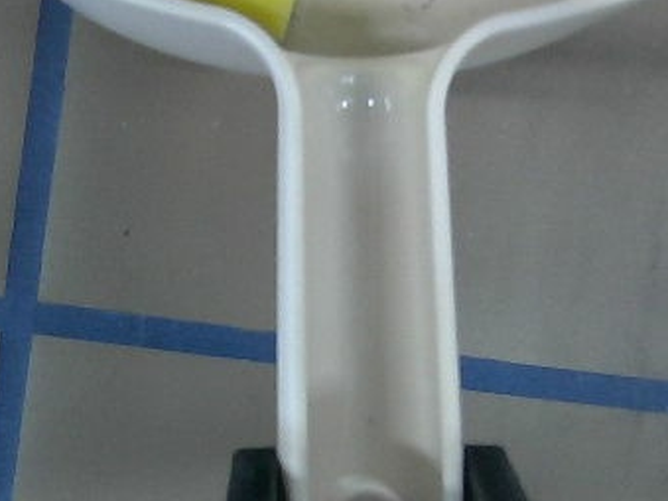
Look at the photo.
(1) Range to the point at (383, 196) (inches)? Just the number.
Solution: 6.7
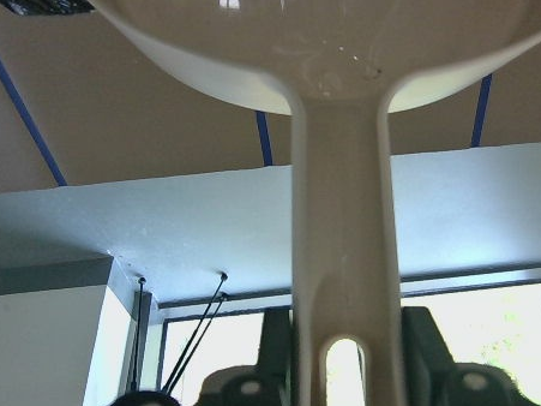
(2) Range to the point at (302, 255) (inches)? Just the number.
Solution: 6.0
